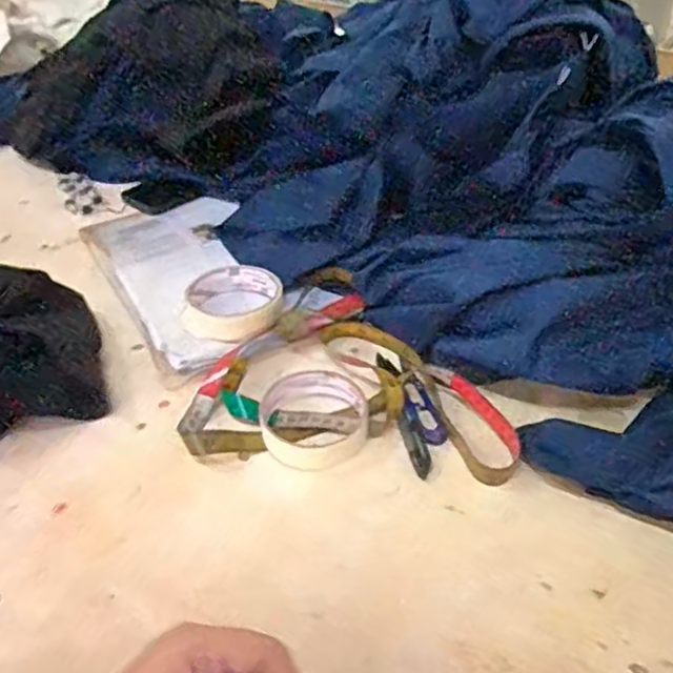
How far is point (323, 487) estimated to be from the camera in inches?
20.40

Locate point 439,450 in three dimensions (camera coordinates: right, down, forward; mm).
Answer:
(77, 85, 535)

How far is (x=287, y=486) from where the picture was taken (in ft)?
1.702

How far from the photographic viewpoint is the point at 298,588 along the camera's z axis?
17.85 inches

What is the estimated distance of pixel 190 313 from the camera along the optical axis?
0.641 meters

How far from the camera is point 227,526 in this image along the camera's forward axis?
493mm

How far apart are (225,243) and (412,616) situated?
456 millimetres

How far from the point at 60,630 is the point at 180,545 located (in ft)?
0.287

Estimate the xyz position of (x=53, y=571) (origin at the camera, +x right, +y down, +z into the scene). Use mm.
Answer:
(-189, 157, 477)

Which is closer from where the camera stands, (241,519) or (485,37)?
(241,519)

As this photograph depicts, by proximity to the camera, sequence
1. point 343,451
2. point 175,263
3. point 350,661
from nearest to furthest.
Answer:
point 350,661 < point 343,451 < point 175,263

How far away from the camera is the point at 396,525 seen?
492 millimetres

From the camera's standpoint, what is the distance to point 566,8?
2.436 ft

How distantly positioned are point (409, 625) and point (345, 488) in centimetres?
11.4

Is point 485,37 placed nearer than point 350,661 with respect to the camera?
No

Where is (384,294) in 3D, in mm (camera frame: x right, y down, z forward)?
(43, -37, 641)

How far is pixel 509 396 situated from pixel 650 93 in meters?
0.302

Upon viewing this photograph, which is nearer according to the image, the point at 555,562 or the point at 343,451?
the point at 555,562

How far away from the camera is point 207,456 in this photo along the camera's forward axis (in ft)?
1.749

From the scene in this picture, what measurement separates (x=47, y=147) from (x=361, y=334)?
0.581 m

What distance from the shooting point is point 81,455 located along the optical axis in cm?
55.9

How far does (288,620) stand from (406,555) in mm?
88

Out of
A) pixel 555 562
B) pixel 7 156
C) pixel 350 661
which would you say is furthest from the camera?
pixel 7 156
